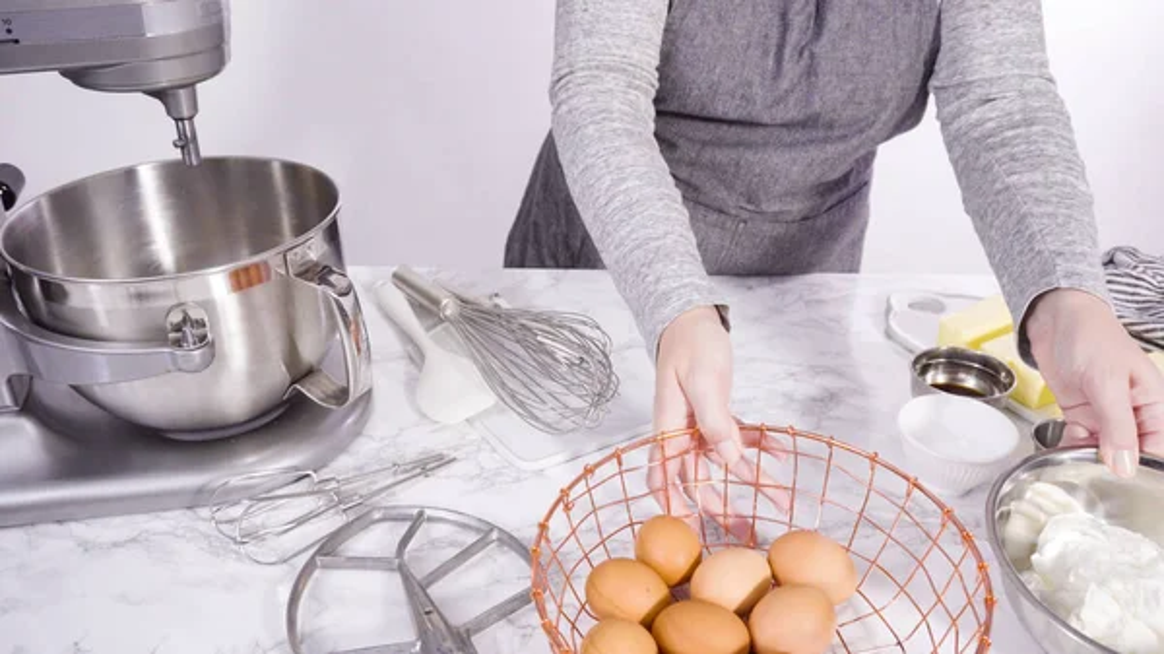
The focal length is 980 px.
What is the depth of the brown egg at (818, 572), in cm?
59.4
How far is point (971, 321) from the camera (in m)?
0.860
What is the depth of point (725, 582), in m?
0.586
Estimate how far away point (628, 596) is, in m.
0.570
